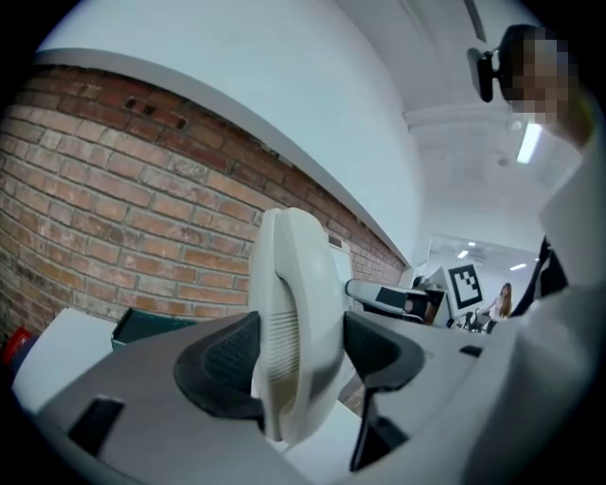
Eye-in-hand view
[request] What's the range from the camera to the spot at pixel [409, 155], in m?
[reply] I'd estimate 1.175 m.
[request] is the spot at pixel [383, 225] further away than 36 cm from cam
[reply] yes
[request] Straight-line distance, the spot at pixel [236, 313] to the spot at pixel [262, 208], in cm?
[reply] It comes to 40.1 cm.
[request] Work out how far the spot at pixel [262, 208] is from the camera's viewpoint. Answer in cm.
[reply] Roughly 49.0 cm from the viewpoint.
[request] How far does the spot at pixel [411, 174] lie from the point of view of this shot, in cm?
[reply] It's roughly 126.6 cm from the lens.
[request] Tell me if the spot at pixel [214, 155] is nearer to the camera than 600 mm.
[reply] yes
